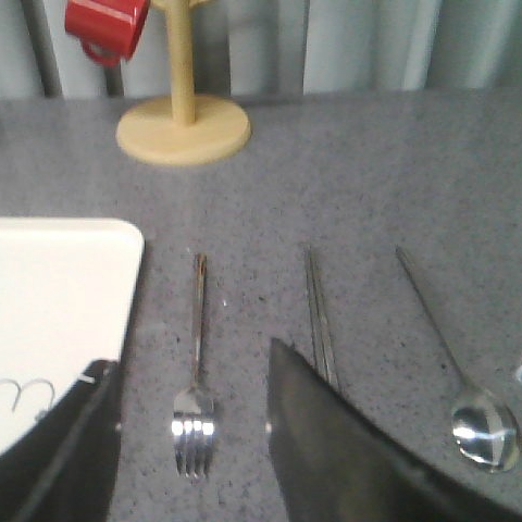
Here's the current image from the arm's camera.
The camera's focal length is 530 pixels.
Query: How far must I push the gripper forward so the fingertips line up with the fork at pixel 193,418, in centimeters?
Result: 16.7
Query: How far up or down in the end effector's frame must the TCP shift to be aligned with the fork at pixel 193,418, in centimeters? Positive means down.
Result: 13.6
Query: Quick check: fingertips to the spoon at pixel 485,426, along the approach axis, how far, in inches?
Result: 6.1
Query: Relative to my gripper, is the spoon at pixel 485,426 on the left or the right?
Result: right
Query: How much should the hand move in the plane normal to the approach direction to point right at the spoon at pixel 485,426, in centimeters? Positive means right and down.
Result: 16.6, 13.2
